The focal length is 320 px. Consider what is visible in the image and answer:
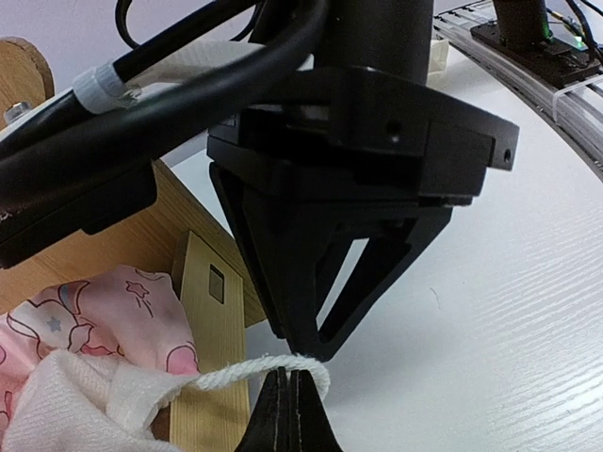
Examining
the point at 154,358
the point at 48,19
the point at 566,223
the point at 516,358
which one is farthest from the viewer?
the point at 48,19

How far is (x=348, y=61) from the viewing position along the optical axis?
73 millimetres

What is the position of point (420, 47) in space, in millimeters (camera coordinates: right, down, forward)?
(36, -49, 77)

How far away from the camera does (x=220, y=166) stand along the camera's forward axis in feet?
0.364

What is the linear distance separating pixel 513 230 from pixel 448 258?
4.9 centimetres

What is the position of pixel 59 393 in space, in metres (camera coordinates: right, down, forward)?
(-0.064, 0.048, 0.064)

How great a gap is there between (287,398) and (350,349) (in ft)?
0.379

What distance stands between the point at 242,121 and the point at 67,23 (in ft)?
1.989

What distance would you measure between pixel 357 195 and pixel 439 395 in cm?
12.7

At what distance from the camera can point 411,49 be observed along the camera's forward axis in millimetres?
75

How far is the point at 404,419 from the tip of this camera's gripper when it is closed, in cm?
8.8

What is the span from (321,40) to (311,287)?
0.069 m

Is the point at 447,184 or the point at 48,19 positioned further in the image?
the point at 48,19

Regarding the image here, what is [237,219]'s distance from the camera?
113 millimetres

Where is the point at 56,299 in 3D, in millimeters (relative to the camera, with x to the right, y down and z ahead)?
(-77, 26, 83)

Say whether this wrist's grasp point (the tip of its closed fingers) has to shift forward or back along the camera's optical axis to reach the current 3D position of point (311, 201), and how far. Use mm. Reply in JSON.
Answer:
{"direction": "back", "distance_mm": 19}

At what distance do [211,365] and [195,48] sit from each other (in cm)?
10.7

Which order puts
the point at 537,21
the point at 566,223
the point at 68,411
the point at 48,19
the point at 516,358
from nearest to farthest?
the point at 68,411 < the point at 516,358 < the point at 566,223 < the point at 537,21 < the point at 48,19

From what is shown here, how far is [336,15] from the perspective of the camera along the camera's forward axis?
0.233ft

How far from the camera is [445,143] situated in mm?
63

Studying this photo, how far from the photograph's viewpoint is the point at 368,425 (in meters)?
0.144

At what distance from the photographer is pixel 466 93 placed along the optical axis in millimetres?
286

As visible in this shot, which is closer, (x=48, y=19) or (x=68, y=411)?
(x=68, y=411)

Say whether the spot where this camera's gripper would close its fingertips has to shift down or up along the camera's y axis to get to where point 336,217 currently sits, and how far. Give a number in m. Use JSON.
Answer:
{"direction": "up", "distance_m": 0.054}

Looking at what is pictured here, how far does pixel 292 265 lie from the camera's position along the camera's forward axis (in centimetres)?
8.5

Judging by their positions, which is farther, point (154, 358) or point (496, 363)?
point (496, 363)

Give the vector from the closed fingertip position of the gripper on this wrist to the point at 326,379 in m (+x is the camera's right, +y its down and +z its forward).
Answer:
(0.012, 0.001, 0.006)
